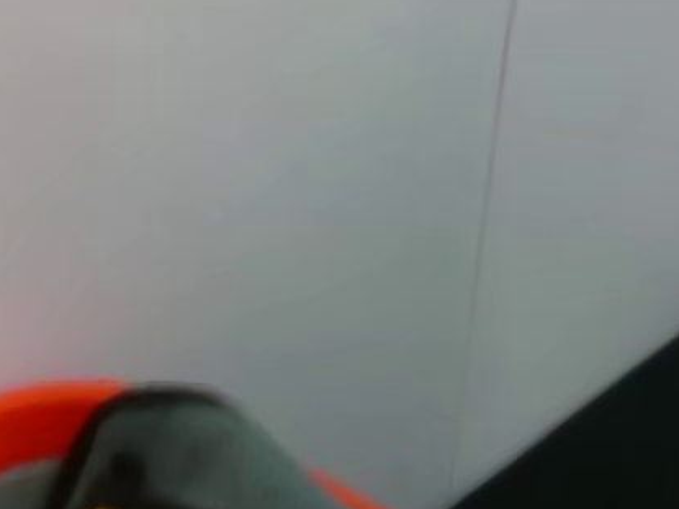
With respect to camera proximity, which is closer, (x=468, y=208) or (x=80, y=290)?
(x=80, y=290)

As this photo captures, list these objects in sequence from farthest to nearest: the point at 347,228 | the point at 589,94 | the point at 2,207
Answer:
1. the point at 589,94
2. the point at 347,228
3. the point at 2,207

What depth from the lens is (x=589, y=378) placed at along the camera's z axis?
634mm

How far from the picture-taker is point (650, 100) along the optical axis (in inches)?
22.00

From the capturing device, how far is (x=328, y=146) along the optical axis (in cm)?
37.1

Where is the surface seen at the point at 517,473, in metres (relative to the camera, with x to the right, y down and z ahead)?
(0.106, 0.130, 0.580)

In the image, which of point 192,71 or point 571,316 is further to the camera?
point 571,316

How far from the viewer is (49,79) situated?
283 millimetres

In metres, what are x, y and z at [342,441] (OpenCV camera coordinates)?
(0.001, 0.084, 0.447)

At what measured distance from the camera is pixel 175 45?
12.14 inches

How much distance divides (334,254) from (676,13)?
27.3 cm

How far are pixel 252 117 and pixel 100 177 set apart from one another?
59 mm

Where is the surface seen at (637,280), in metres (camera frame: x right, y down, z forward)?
(0.192, 0.017, 0.634)

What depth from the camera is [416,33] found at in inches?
15.21

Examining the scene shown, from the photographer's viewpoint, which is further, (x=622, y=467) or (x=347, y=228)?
(x=622, y=467)

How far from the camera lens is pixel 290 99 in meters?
0.349

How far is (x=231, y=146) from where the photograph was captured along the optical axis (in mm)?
337

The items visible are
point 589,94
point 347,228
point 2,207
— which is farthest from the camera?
point 589,94

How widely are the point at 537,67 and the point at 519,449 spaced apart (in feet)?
0.797

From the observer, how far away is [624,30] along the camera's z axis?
0.509 metres

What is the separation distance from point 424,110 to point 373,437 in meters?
0.157

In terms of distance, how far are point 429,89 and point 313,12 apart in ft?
0.251

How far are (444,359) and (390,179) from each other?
0.392 feet
